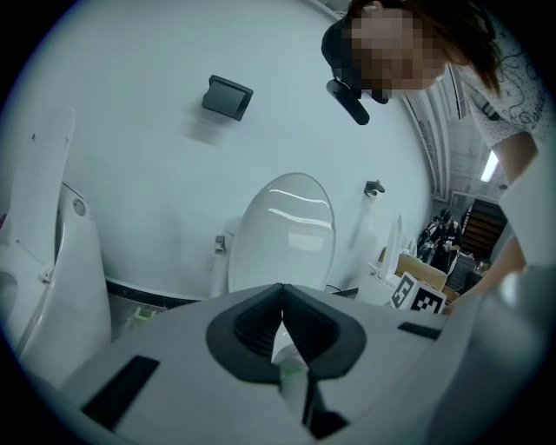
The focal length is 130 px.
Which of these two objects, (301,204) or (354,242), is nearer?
(301,204)

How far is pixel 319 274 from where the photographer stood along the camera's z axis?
43.4 cm

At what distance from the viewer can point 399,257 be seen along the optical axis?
1.179m

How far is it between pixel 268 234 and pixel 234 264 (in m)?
0.115

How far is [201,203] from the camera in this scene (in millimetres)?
499

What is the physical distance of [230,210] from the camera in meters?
0.558

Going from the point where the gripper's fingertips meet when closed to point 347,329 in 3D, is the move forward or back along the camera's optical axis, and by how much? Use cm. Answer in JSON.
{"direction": "back", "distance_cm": 6.4}

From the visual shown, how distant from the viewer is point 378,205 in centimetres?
105.6

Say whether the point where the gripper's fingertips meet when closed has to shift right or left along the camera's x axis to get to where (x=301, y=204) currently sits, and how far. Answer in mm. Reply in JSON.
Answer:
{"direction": "right", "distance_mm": 59}

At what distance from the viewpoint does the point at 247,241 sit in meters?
0.315

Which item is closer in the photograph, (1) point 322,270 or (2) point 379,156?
(1) point 322,270

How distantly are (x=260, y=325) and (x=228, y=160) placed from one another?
1.872ft

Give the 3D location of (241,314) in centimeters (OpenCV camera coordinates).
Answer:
(-2.1, 5.0, 6.1)

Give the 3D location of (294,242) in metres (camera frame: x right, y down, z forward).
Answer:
(0.043, 0.063, 0.384)

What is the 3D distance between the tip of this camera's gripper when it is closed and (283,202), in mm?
267

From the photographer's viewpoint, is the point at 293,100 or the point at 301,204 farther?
the point at 293,100

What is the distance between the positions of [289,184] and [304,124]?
467 mm

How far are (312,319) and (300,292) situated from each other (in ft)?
0.077

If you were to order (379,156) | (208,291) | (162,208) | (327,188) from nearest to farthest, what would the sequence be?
(162,208) → (208,291) → (327,188) → (379,156)

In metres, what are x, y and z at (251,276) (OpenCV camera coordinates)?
(-0.074, 0.147, 0.329)

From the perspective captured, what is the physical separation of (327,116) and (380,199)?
2.385 feet

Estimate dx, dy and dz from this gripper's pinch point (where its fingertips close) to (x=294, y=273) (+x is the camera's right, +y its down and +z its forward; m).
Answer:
(0.041, 0.109, 0.284)

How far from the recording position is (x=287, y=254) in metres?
0.376

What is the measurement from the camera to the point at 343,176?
779 millimetres

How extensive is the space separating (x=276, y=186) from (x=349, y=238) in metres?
0.886

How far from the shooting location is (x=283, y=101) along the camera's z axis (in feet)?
1.658

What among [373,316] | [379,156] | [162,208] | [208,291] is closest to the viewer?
[373,316]
